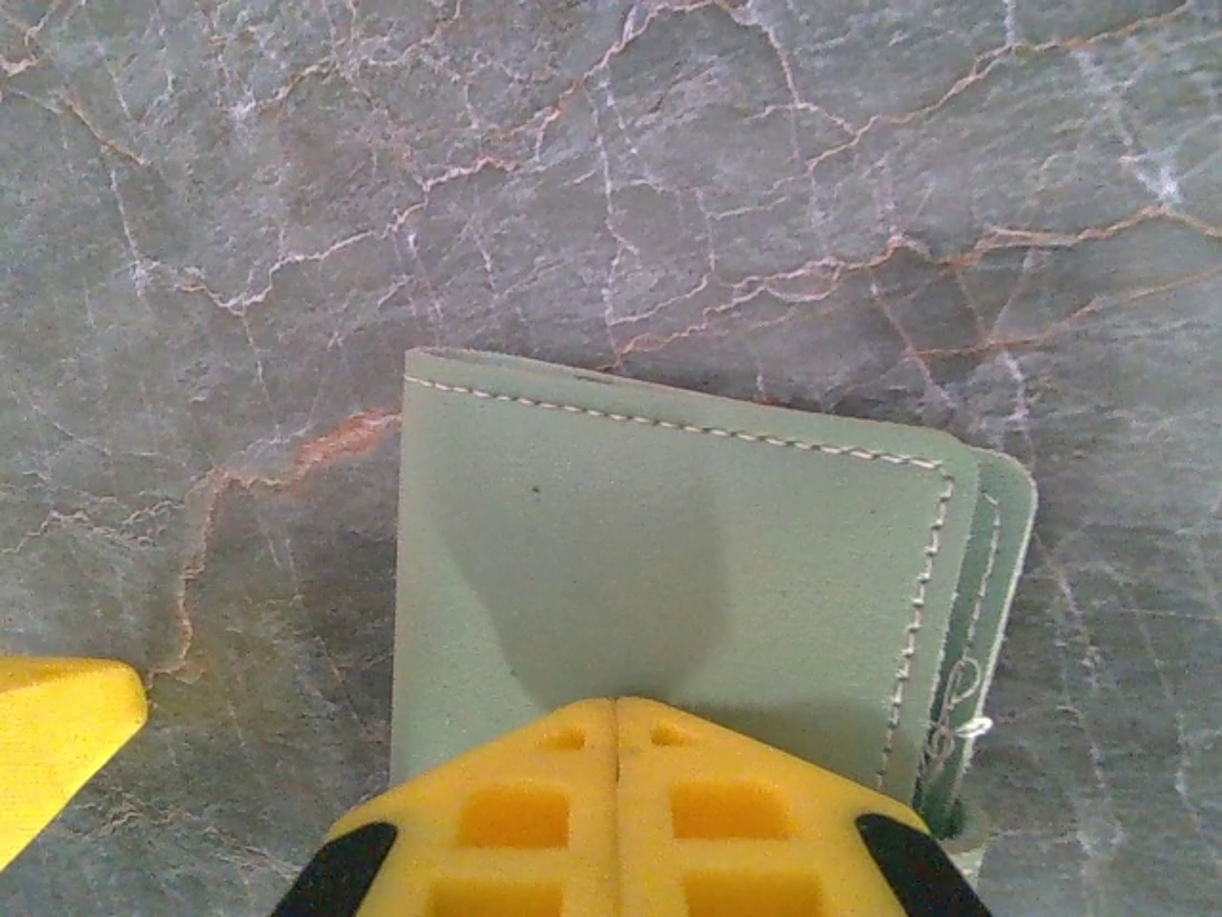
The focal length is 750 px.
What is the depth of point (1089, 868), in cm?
8.9
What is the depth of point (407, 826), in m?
0.064
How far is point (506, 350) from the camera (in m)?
0.110
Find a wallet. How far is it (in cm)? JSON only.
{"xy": [783, 574], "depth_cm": 8.4}
